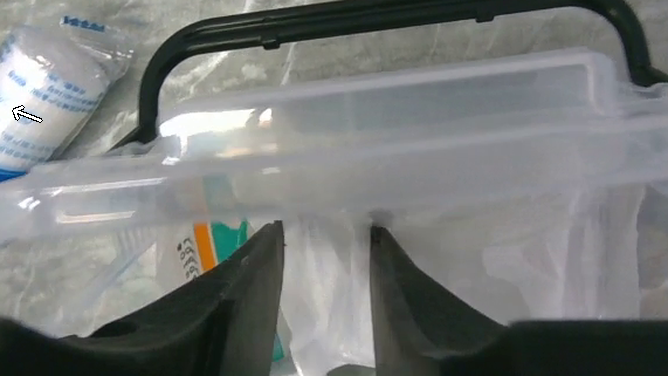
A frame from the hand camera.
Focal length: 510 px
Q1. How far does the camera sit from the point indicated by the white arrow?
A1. approx. 0.16 m

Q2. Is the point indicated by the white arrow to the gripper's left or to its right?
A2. left

